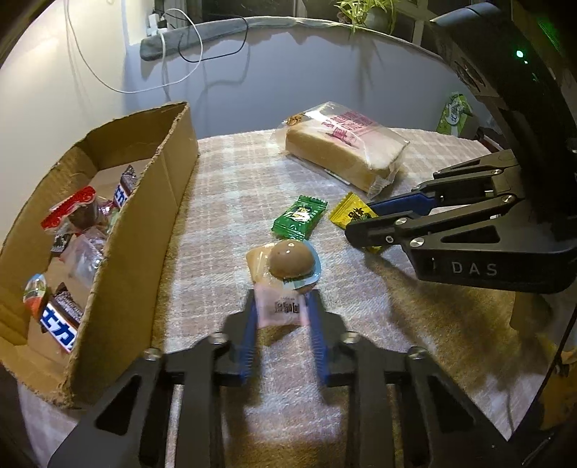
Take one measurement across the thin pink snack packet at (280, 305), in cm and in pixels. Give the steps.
True size ~ 2.2 cm
Edge pixels: (280, 287), (282, 325)
Size in pixels = sqrt((282 - 280)**2 + (325 - 287)**2) = 38 px
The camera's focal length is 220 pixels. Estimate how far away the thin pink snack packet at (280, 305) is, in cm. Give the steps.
Distance = focal length * true size / size in pixels = 220 * 2.2 / 38 = 12.7 cm
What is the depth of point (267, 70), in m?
0.494
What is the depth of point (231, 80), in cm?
49.8
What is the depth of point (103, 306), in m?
0.063
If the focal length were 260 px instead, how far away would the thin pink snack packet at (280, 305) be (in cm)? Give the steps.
Distance = focal length * true size / size in pixels = 260 * 2.2 / 38 = 15.1 cm
